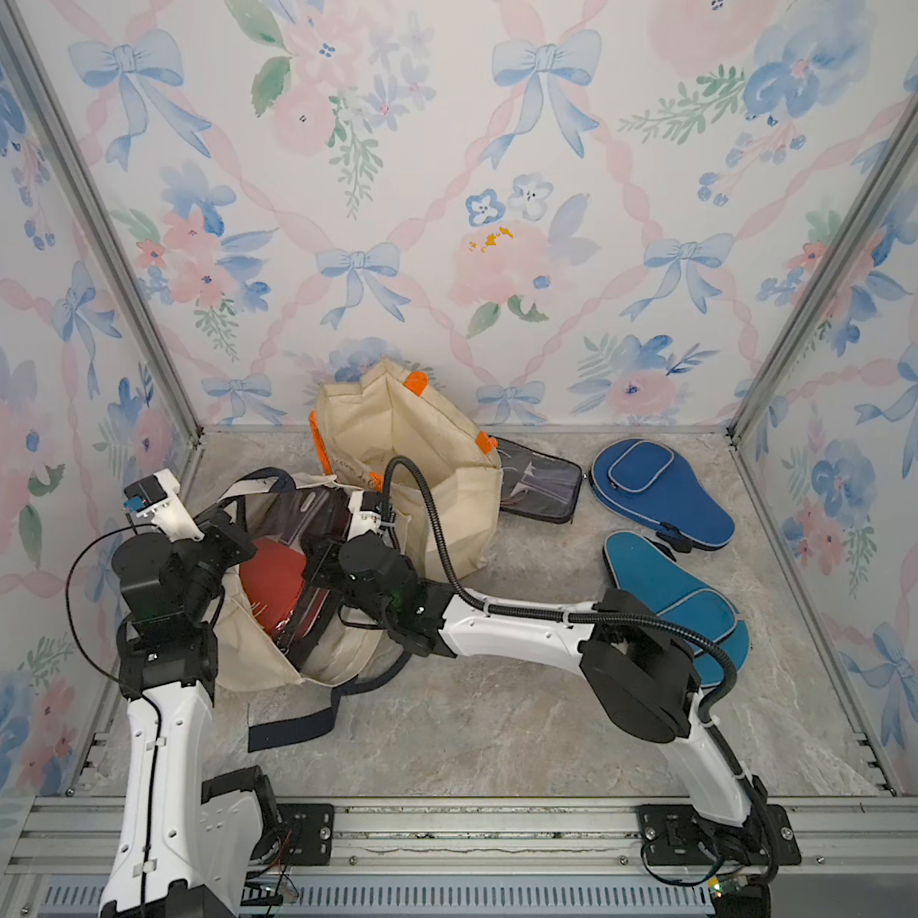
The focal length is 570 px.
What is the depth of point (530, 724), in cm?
85.3
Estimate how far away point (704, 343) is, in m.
1.100
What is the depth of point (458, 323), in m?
1.072
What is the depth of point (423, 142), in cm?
83.4
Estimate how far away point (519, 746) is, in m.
0.835
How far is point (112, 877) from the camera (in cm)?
41.5
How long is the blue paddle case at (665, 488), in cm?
28.6
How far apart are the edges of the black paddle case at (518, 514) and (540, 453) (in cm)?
15.8
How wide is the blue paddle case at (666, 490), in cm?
16.6
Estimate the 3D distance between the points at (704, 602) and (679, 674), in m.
0.432
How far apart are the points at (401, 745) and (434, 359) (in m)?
0.700
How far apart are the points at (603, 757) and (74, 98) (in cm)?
118.2
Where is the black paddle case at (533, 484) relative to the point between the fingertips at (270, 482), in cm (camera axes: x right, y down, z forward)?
40.7, 0.0, 36.1
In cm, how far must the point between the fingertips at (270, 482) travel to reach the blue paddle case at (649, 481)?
70.9
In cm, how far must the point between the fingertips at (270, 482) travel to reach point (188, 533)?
12.9
